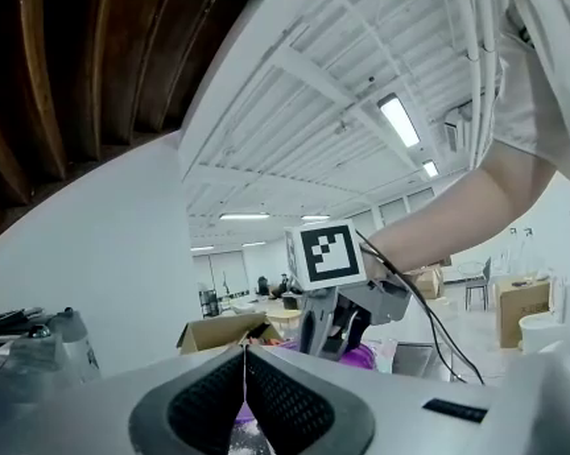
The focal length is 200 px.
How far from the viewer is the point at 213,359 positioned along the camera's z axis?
3.14 inches

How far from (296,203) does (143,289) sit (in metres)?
3.865

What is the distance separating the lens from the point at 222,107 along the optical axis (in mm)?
1388

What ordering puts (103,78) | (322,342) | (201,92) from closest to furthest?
(322,342), (103,78), (201,92)

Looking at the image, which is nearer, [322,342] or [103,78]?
[322,342]

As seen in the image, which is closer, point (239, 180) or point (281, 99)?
point (281, 99)

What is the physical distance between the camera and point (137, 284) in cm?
113.5

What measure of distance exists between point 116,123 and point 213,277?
4.505m

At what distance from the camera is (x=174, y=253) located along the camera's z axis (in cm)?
144.1

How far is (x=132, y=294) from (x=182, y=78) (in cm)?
164.6

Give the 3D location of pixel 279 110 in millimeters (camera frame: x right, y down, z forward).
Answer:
(-24, -1204, 1926)

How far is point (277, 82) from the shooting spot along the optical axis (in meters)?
1.598

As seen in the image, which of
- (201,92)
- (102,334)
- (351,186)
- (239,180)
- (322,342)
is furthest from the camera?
(351,186)

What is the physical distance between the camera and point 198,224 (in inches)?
157.84

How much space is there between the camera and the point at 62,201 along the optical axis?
80.6cm

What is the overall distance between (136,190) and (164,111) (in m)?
0.649

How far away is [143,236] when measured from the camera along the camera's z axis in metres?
1.244

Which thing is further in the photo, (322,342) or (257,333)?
(257,333)

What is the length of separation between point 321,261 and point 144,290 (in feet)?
4.875

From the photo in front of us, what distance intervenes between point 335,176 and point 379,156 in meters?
0.875

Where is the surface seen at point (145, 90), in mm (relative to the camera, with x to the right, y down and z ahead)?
(-866, -951, 990)

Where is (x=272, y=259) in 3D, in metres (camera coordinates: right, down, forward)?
(-0.357, 0.936, 5.855)

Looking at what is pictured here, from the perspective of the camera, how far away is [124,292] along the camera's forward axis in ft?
3.422
